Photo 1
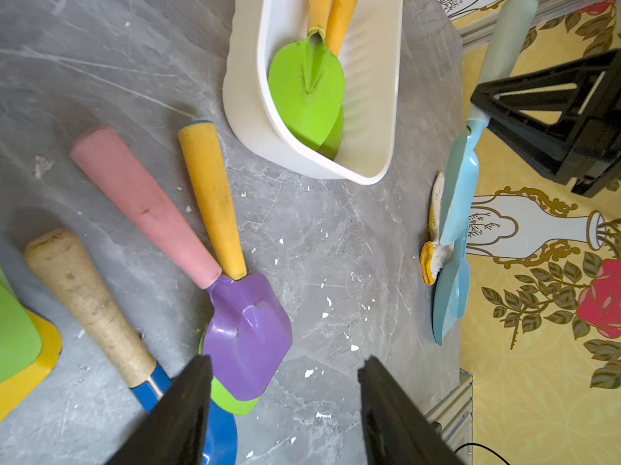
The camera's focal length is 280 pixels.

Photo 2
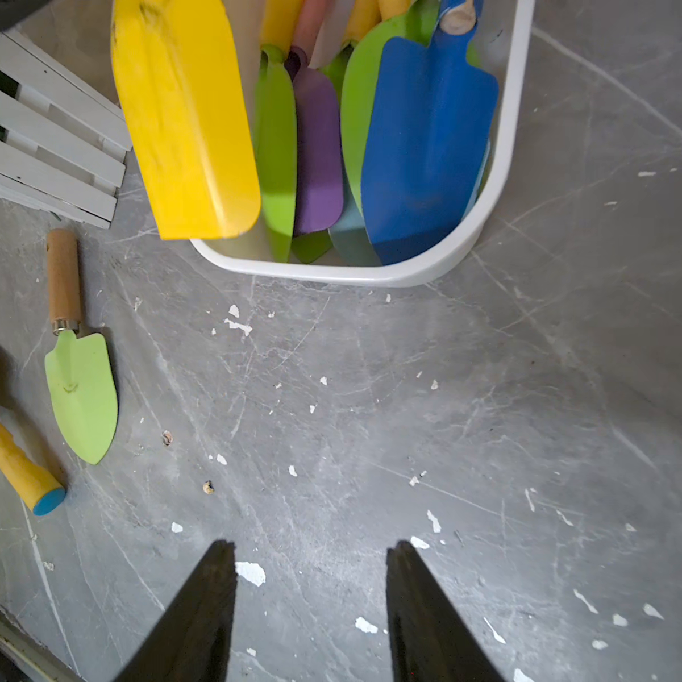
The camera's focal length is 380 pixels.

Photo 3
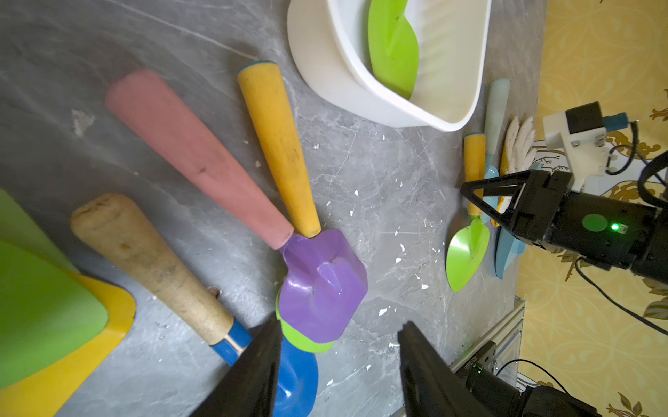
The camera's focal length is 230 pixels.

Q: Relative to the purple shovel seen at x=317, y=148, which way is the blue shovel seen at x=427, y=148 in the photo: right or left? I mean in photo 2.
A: Right.
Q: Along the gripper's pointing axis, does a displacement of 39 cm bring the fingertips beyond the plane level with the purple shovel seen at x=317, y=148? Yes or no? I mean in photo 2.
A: Yes.
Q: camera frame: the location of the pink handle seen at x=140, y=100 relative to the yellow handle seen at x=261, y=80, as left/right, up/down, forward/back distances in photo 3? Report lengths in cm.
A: Left 4.2 cm, then down 2.3 cm, then back 3.0 cm.
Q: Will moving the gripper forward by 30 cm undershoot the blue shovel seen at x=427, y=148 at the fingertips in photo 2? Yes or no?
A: No.
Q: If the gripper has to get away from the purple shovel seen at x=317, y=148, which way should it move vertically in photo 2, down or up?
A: Down.
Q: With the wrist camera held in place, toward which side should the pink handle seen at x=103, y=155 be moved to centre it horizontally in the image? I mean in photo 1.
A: Right.
